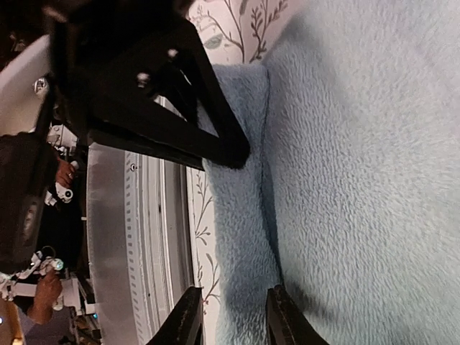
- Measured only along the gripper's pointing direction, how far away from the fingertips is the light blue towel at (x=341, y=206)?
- 16 millimetres.
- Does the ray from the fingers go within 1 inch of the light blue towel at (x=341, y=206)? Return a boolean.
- False
